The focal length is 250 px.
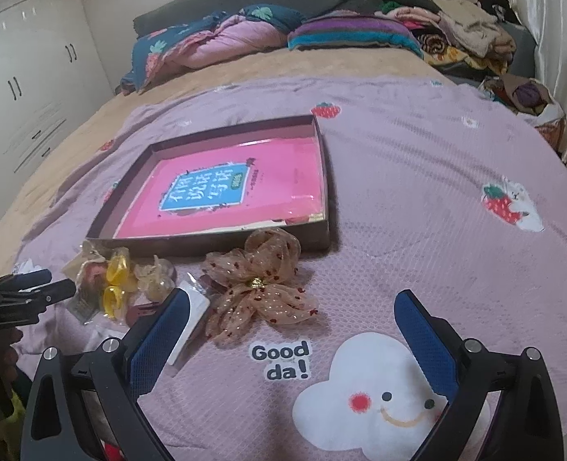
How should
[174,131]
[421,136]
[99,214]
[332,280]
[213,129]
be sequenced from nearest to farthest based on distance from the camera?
[332,280]
[99,214]
[421,136]
[213,129]
[174,131]

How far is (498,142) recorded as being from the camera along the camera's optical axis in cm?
28.3

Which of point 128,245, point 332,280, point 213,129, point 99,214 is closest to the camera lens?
point 332,280

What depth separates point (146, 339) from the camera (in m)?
0.075

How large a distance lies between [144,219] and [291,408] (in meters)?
0.296

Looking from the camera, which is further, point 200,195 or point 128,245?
point 200,195

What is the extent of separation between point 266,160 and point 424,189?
218 millimetres

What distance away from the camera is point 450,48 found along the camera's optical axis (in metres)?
0.959

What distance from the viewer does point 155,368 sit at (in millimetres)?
76

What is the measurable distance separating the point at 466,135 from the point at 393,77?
338 millimetres

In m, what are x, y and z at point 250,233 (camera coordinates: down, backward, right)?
(0.003, -0.221, -0.029)

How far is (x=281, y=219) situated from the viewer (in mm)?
273

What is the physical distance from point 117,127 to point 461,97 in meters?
1.103

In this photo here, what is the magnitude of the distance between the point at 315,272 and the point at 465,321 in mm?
142

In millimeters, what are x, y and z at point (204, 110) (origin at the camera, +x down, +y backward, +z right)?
(-288, -540, -194)

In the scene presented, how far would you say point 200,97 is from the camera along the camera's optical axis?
609 mm

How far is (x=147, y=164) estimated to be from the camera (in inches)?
15.57

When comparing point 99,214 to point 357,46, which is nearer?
point 99,214

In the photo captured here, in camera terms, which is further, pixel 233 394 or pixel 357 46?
pixel 357 46

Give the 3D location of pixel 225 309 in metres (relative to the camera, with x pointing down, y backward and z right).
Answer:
(0.065, -0.197, -0.048)

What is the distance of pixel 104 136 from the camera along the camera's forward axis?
0.725 metres

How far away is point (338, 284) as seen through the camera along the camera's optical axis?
0.208 metres

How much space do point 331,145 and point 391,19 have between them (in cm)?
113.4
